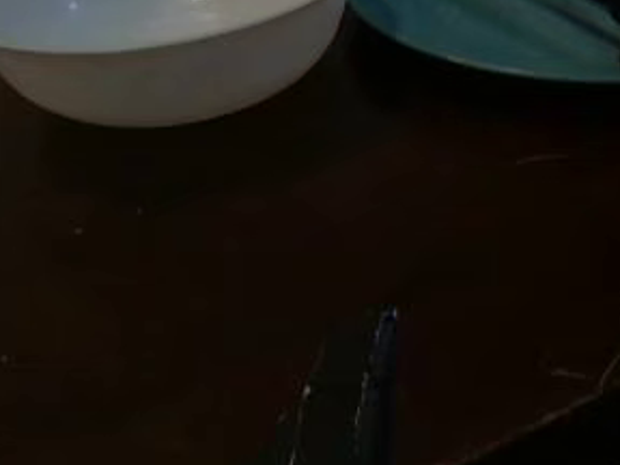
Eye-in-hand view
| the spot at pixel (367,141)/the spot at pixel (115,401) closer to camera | the spot at pixel (115,401) |
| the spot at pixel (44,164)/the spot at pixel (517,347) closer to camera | the spot at pixel (517,347) |
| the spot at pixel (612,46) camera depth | 32.2 cm |
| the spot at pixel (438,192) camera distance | 27.1 cm |
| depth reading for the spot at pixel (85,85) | 27.1 cm |
